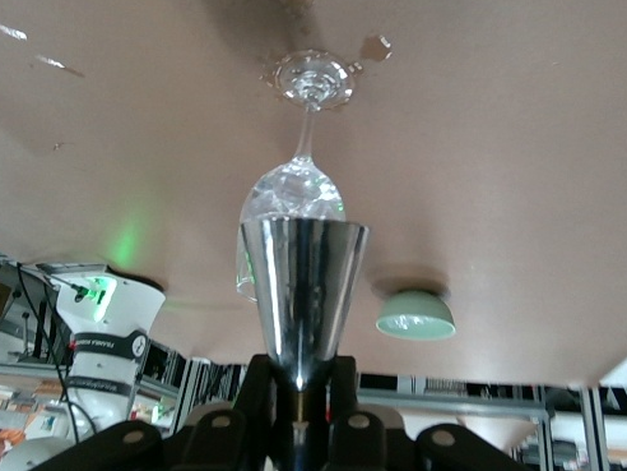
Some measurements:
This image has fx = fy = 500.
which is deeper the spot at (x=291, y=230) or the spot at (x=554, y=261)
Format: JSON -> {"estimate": "spot at (x=554, y=261)"}
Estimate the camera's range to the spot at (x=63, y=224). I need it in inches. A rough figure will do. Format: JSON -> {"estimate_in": 30}
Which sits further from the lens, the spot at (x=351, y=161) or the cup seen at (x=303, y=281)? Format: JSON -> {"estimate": "spot at (x=351, y=161)"}
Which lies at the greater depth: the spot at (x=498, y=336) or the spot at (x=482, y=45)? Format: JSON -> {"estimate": "spot at (x=498, y=336)"}
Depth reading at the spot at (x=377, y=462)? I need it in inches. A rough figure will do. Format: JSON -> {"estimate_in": 4}
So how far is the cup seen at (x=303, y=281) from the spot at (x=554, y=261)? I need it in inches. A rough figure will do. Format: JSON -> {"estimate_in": 25}
